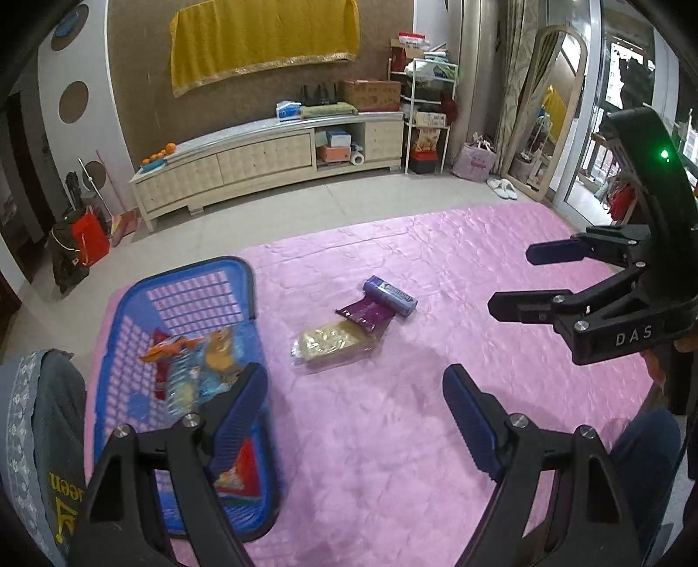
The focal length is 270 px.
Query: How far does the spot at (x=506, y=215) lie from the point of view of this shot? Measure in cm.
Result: Roughly 57.4 cm from the viewpoint.
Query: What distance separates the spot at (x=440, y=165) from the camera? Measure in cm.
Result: 169.8 cm or so.
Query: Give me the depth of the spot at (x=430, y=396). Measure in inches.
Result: The camera is 11.7 in from the spot at (x=430, y=396).
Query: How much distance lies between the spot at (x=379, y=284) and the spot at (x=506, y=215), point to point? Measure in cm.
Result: They're about 43.3 cm apart.
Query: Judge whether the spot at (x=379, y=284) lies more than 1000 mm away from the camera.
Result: no
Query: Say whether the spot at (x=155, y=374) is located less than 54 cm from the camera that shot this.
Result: yes
